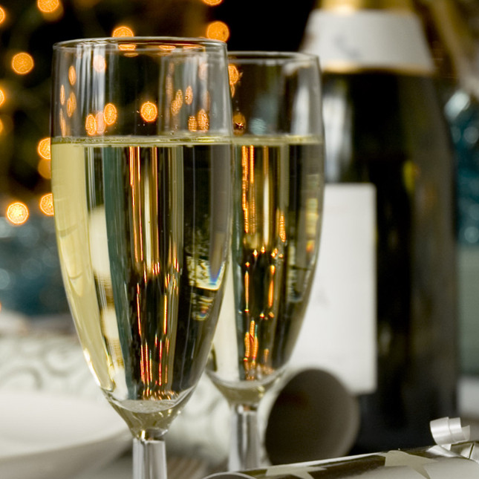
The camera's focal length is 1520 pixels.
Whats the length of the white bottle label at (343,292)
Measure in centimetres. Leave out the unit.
8.6
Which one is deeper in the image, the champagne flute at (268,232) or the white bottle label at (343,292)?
white bottle label
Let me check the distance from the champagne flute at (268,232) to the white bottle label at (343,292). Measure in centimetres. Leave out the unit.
12.9
